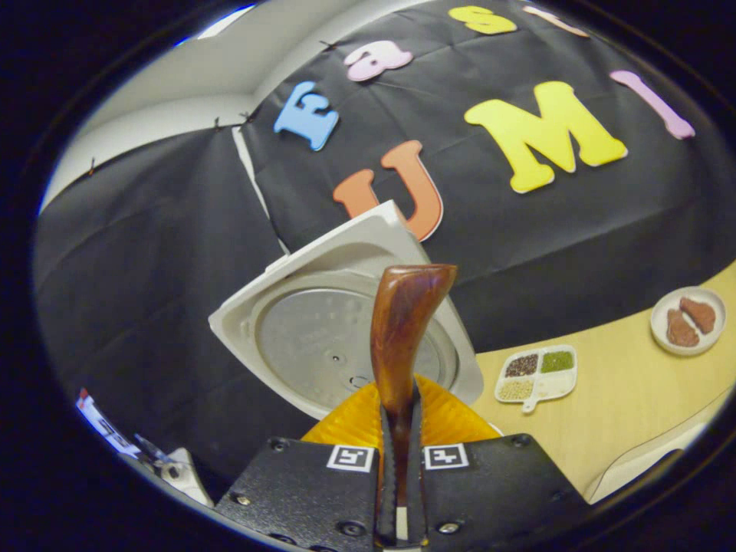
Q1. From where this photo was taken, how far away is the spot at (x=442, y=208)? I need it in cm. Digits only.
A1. 55.9

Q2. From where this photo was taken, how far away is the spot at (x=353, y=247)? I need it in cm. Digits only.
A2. 16.7

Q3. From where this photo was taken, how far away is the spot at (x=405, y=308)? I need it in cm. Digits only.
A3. 8.8

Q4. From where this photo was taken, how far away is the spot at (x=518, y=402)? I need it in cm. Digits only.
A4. 32.9

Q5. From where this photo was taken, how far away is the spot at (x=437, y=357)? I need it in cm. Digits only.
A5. 18.3

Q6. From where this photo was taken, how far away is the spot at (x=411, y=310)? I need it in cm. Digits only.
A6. 8.8

